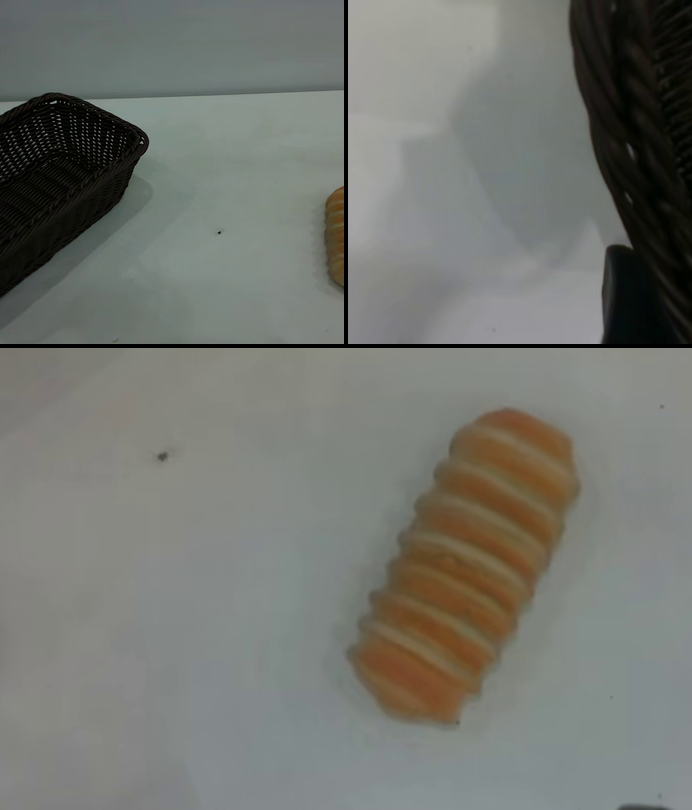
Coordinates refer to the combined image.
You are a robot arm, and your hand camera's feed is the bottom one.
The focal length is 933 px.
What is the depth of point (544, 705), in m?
0.418
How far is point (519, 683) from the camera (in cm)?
42.1
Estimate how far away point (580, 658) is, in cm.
42.3
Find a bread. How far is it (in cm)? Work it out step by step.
Position in the image: (463, 567)
Edge pixels: (394, 716), (538, 419)
Apparent span = √((538 − 394)² + (716 − 419)²) = 330 px
Actual span ≈ 14.6 cm
Distance from the camera = focal length × actual span / apparent span = 933 × 14.6 / 330 = 41.3 cm
